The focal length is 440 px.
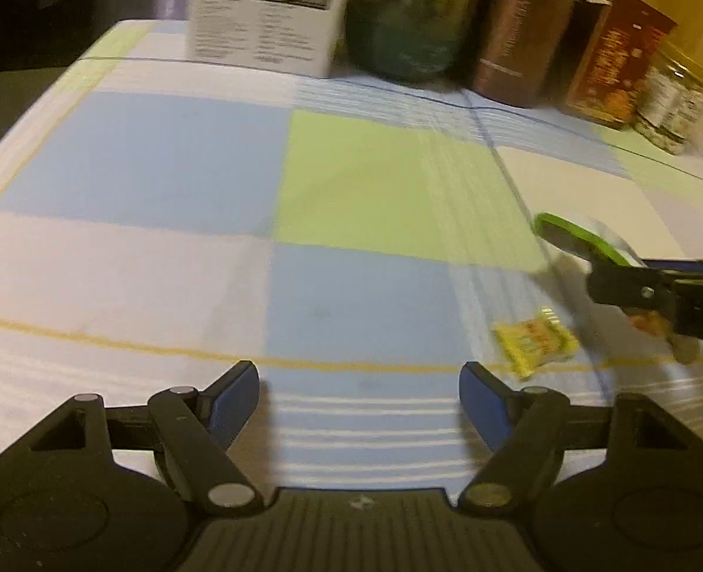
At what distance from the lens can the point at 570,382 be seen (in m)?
0.205

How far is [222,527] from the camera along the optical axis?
5.4cm

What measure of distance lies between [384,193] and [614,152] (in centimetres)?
32.0

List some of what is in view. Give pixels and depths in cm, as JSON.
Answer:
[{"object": "small yellow candy", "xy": [535, 342], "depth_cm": 21.7}]

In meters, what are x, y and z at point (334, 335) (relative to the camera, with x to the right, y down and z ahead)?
(-0.008, 0.022, 0.195)

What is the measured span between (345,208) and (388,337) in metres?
0.088

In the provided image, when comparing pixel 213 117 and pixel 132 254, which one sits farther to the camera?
pixel 213 117

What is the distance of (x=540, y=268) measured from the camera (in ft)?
0.851

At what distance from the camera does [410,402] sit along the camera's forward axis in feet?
0.595

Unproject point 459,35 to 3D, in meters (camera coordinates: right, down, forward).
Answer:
(0.106, -0.243, 0.374)

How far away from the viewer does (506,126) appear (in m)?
0.385

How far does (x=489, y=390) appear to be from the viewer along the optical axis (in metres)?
0.117

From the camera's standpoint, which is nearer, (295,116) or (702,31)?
(295,116)

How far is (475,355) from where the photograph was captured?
0.671 feet

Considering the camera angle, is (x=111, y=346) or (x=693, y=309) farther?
(x=111, y=346)

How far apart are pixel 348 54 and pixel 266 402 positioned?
1.224 ft

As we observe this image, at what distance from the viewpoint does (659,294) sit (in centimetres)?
14.2

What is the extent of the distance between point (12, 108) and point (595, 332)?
80.5cm
